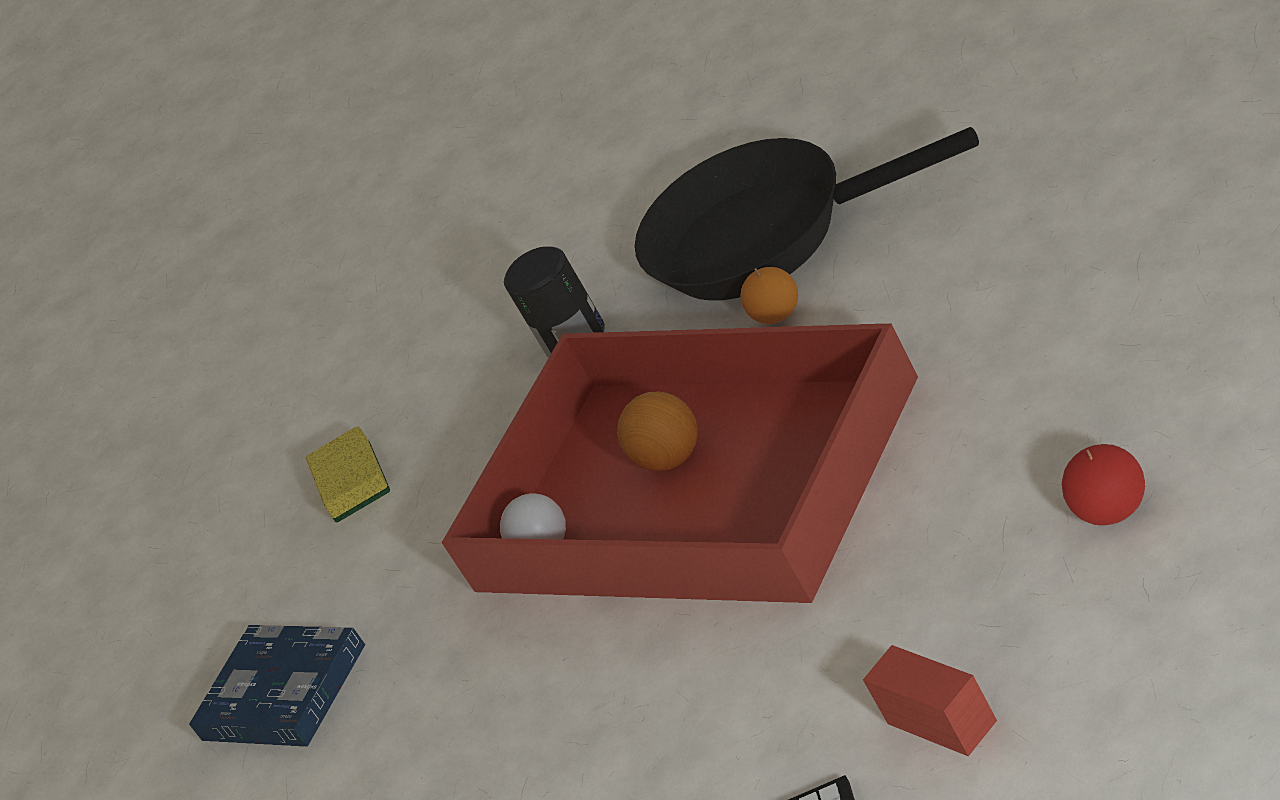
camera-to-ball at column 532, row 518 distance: 2.8 m
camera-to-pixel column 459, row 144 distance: 3.5 m
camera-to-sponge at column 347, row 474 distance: 3.1 m
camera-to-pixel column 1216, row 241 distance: 2.8 m
